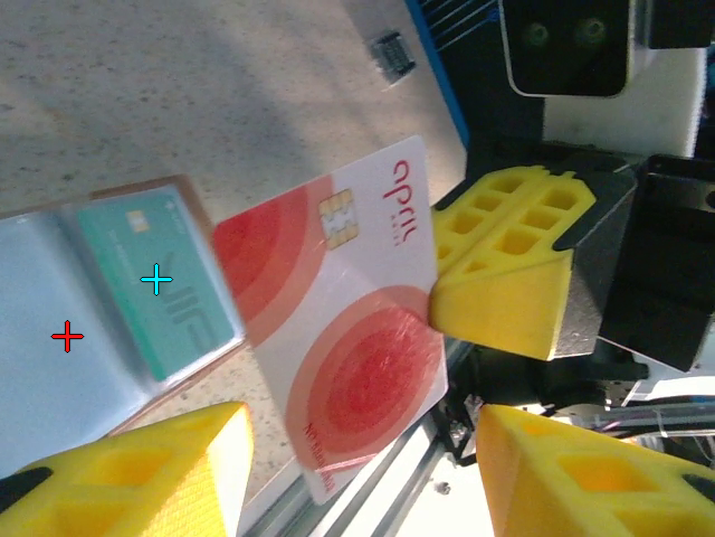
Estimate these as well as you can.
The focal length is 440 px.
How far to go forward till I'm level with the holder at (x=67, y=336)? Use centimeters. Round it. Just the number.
8

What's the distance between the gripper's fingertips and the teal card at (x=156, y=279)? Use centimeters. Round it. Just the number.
16

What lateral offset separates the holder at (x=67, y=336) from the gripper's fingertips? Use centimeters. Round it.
left 12

